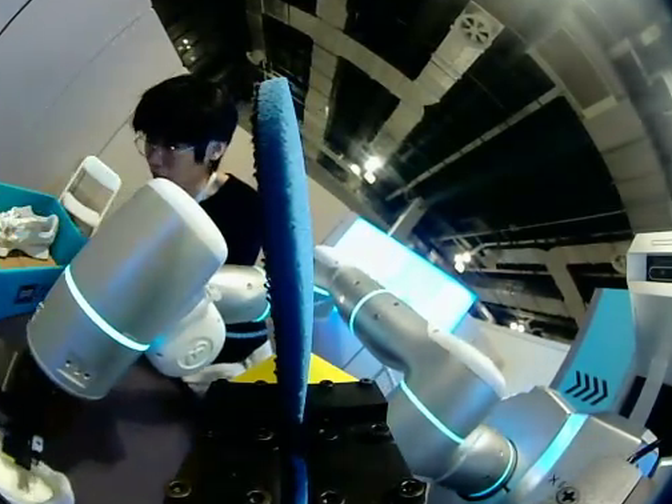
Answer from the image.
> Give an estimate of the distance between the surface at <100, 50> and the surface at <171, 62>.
0.73 metres
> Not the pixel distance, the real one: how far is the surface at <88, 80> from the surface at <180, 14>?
3.38 metres
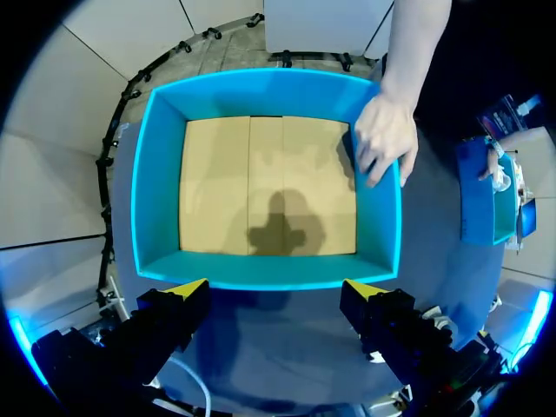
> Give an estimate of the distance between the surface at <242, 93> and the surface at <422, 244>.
0.51 metres
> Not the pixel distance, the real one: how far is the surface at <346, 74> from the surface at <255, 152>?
1.44 metres
